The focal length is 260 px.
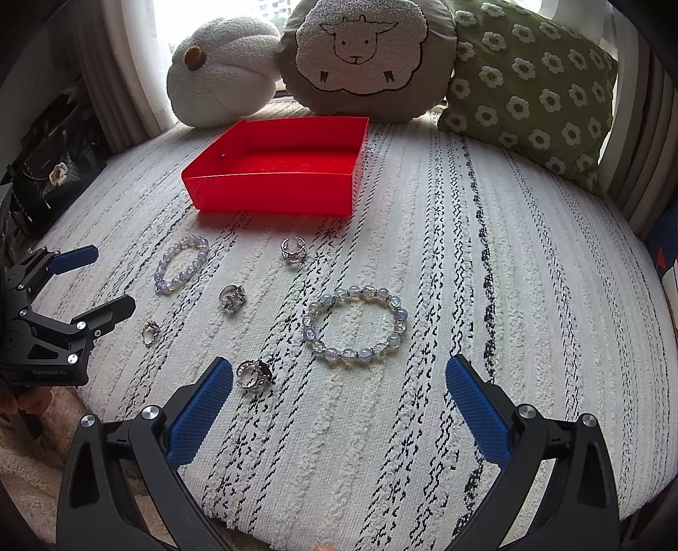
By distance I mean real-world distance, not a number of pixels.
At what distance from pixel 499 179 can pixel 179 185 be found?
0.498 m

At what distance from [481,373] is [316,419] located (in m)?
0.121

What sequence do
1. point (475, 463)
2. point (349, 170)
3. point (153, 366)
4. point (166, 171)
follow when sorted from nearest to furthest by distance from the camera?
1. point (475, 463)
2. point (153, 366)
3. point (349, 170)
4. point (166, 171)

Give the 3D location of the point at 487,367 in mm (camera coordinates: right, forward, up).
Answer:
(112, 164, -64)

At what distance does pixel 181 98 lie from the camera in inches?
16.65

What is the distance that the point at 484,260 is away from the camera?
22.4cm

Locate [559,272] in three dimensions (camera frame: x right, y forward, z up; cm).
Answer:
(24.6, 21.0, 1.0)

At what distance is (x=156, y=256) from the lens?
250 mm

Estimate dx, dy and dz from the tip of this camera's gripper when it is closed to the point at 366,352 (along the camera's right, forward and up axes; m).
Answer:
(0.019, 0.043, -0.011)

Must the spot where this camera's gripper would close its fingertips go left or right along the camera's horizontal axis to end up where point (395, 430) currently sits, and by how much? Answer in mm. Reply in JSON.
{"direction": "right", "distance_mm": 37}

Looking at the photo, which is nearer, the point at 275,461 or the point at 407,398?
the point at 275,461

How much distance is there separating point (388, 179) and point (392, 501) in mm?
329

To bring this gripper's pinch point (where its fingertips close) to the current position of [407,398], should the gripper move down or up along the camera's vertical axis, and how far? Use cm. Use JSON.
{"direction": "down", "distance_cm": 4.1}

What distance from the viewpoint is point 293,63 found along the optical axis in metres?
0.372

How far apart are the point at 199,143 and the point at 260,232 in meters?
0.384

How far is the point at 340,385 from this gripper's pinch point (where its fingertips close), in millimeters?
49

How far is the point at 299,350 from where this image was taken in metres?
0.182

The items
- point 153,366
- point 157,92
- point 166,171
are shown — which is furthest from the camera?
point 157,92

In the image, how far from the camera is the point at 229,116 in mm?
476

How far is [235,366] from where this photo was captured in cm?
17.5

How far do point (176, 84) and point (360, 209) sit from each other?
594 mm

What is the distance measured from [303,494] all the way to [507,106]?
581mm

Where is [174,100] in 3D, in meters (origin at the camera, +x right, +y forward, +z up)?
(-0.405, 0.437, 0.453)

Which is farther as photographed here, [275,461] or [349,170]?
[349,170]

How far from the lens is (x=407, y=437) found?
142 mm

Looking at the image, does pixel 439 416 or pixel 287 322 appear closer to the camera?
pixel 439 416

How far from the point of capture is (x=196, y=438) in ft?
0.214
